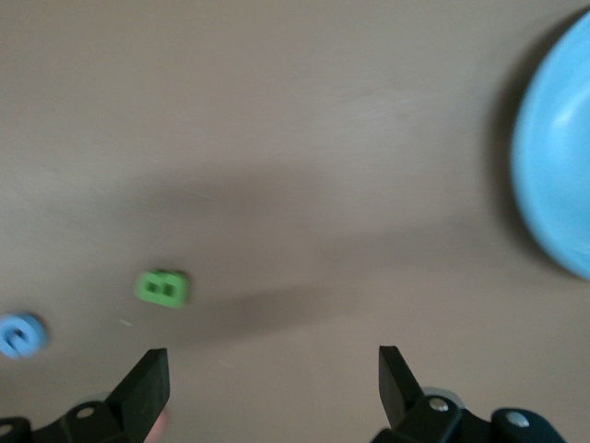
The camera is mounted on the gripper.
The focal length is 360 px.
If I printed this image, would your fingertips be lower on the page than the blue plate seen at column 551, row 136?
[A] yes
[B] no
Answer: A
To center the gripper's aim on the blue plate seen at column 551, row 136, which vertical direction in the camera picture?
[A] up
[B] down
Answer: A
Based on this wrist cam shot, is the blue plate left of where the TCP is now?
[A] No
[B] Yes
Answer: A
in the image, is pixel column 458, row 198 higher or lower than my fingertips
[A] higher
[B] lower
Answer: A
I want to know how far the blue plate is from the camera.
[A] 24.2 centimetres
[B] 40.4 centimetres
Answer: A
